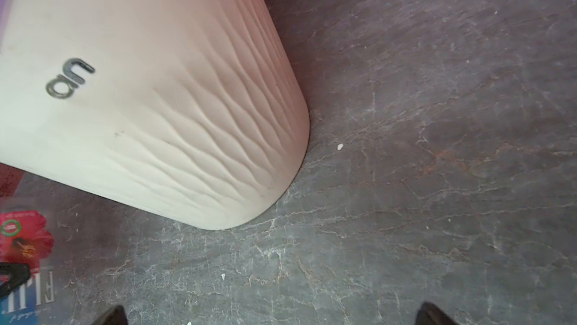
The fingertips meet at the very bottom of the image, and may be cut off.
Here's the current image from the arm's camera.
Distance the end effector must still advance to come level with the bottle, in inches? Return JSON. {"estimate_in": 6.7}
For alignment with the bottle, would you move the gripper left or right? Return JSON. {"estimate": "left"}
